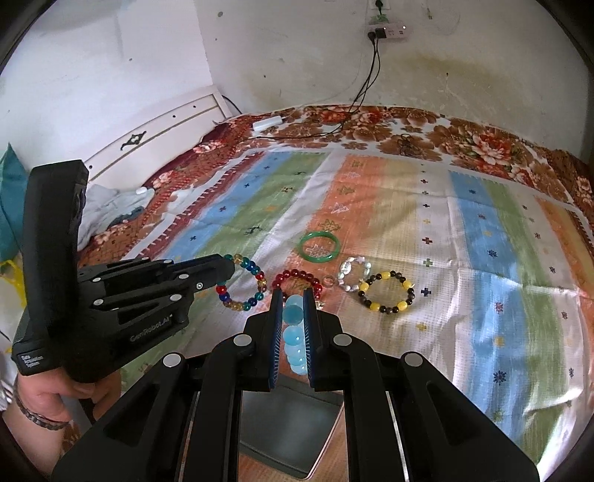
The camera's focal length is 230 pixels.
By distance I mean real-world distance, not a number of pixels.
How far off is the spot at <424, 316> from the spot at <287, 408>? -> about 21.6 centimetres
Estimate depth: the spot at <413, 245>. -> about 36.6 centimetres
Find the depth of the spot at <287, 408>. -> about 21.5 centimetres
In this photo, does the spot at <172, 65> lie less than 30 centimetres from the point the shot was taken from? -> no
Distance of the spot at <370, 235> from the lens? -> about 40.3 centimetres
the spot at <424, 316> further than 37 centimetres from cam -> no
